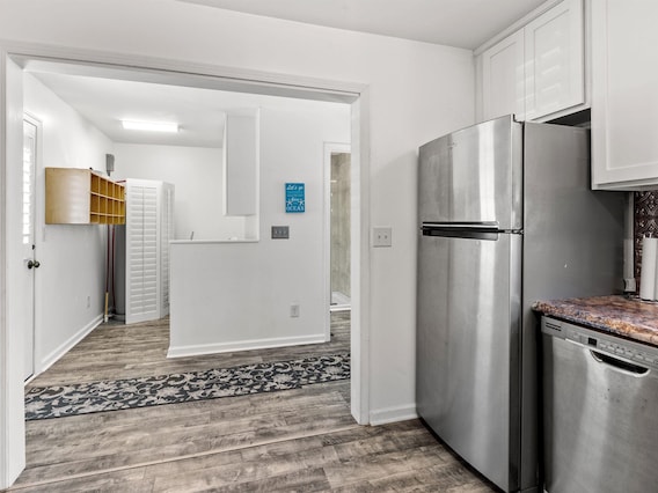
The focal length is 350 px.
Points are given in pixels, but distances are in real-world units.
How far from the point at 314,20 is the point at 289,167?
182 centimetres

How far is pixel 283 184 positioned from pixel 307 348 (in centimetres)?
175

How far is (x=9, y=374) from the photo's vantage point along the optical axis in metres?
1.65

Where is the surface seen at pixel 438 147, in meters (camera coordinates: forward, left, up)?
(2.07, -0.63, 0.57)

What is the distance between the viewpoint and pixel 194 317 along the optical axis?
346 cm

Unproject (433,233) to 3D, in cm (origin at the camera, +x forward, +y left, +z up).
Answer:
(216, -63, 8)

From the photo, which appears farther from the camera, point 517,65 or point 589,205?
point 517,65

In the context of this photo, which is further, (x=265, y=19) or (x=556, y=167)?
(x=265, y=19)

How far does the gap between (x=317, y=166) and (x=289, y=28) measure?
1.89 metres

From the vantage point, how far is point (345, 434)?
215 cm

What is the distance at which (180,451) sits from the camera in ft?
6.37

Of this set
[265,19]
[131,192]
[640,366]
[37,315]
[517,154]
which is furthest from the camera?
[131,192]

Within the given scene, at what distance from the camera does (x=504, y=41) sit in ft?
7.37

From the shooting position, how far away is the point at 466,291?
187 cm

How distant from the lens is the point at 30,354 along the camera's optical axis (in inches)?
112

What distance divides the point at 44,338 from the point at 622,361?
4.03 meters

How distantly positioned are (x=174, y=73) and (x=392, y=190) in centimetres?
143

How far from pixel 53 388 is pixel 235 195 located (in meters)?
2.32

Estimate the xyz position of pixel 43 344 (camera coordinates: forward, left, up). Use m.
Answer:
(3.04, 2.54, -0.87)

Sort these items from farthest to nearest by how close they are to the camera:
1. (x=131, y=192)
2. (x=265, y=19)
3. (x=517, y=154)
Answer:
(x=131, y=192) → (x=265, y=19) → (x=517, y=154)

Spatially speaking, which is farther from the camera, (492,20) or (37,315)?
(37,315)

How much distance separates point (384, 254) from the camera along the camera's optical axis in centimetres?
229

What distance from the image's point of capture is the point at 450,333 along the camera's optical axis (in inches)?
78.4
